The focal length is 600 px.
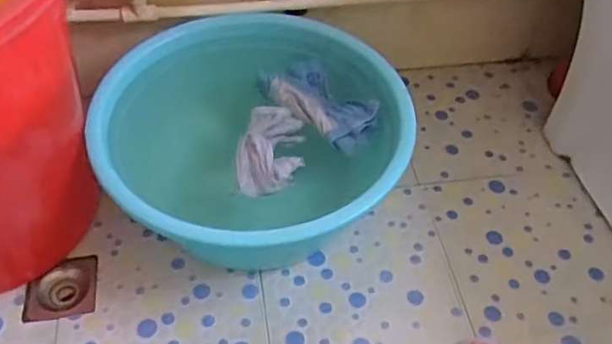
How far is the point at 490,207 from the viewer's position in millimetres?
1017

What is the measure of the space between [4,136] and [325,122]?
434 millimetres

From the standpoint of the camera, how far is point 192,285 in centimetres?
91.4

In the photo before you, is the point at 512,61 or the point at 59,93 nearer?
the point at 59,93

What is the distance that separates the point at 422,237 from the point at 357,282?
0.133m

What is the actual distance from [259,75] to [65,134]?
0.314m

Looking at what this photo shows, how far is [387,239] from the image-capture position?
3.145ft

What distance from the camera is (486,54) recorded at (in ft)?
3.790

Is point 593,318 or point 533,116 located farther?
point 533,116

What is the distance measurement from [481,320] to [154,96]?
23.52 inches

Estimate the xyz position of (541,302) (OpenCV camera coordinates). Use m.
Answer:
(0.358, 0.199, 0.918)

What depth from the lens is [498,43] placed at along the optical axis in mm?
1131

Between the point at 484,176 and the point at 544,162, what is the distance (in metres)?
0.117

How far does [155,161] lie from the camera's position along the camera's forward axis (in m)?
0.964

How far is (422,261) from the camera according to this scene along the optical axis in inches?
37.06

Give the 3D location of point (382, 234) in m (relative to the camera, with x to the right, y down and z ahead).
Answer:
(0.123, 0.099, 0.965)

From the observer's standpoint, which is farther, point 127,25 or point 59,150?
point 127,25

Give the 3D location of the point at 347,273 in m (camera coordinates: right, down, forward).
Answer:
(0.063, 0.155, 0.927)

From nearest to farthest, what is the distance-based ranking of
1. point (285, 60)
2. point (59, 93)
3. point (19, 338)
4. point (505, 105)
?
point (59, 93) → point (19, 338) → point (285, 60) → point (505, 105)

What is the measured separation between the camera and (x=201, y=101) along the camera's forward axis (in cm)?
96.3

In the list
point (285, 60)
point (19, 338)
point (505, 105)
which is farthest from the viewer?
point (505, 105)

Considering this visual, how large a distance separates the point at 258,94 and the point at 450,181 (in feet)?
1.188

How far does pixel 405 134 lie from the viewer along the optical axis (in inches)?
34.26
